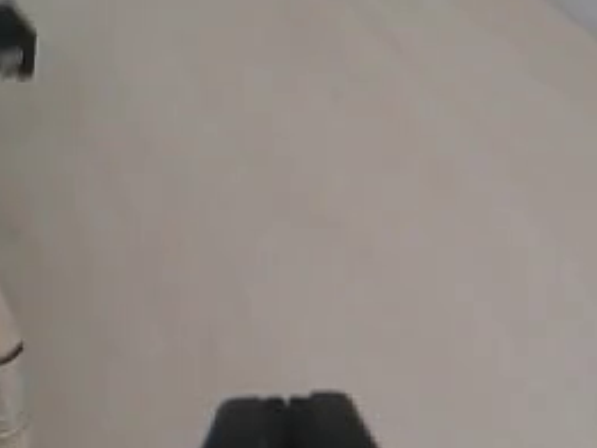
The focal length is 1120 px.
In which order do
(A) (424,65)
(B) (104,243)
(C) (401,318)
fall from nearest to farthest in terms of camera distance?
(C) (401,318)
(B) (104,243)
(A) (424,65)

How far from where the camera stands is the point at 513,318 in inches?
19.15

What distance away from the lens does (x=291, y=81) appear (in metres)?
0.640

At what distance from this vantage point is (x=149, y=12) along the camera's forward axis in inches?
28.18

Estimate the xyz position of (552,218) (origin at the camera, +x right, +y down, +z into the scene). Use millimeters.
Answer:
(119, -3, 533)

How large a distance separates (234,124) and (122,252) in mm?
110

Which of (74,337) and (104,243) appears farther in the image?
(104,243)

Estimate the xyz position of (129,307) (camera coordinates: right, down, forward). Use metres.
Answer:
(-0.077, 0.038, 0.514)

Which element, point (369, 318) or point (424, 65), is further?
point (424, 65)

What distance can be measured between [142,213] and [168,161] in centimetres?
4.2

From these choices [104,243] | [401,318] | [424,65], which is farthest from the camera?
[424,65]

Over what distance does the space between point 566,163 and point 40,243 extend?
0.863 ft

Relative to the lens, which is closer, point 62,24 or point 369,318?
point 369,318

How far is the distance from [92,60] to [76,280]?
19.4 centimetres

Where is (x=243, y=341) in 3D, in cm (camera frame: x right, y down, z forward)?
(-2.4, 5.1, 49.0)

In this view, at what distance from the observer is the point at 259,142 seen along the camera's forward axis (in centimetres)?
59.8

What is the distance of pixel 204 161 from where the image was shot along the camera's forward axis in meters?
0.591

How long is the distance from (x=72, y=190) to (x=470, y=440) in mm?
253

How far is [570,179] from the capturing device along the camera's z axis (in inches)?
21.78

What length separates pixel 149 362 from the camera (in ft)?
1.596

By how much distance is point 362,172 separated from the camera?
57.2 cm

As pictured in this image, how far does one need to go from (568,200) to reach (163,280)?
0.642 ft

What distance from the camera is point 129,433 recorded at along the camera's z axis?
459 mm
